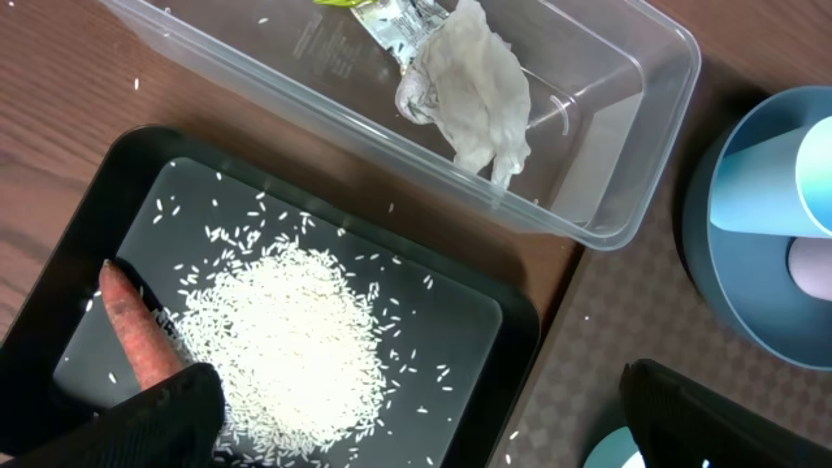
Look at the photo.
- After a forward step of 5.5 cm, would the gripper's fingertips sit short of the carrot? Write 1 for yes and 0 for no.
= 1
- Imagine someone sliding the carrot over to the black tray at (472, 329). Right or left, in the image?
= right
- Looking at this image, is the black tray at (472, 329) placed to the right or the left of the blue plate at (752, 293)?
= left
